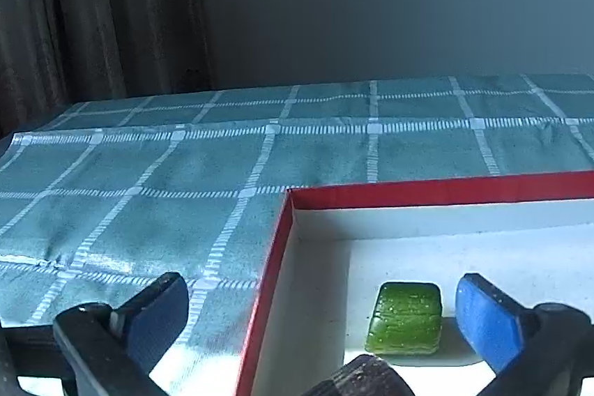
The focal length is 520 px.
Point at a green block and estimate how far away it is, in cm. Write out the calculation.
Location: (404, 328)
Edge pixels: (368, 318), (442, 322)
Size in pixels = sqrt((442 - 368)^2 + (322 - 318)^2) = 74 px
Physical size: about 3.1 cm
Depth = focal length * physical size / size in pixels = 520 * 3.1 / 74 = 21.8 cm
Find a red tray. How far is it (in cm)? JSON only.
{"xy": [505, 188], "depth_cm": 29.2}
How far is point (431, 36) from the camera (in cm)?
112.0
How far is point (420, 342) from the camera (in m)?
0.206
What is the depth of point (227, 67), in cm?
132.5
